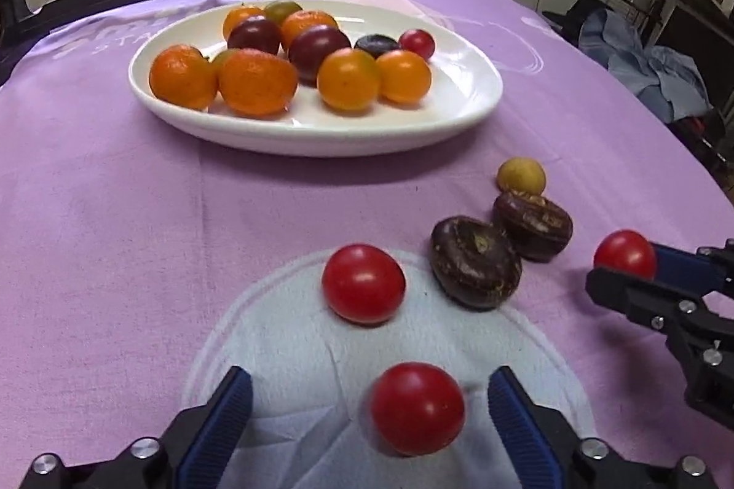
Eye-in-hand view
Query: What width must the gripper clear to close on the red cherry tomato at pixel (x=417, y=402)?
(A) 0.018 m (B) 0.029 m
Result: (B)
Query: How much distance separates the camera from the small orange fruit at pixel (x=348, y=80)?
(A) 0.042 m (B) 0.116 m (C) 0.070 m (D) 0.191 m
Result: (D)
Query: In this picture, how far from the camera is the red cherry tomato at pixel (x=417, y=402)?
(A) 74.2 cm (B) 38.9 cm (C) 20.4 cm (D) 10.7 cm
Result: (D)
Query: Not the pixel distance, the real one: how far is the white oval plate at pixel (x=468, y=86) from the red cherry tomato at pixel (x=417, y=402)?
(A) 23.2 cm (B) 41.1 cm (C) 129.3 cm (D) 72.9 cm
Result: (A)
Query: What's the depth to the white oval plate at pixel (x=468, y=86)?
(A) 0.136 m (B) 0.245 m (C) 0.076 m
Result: (B)
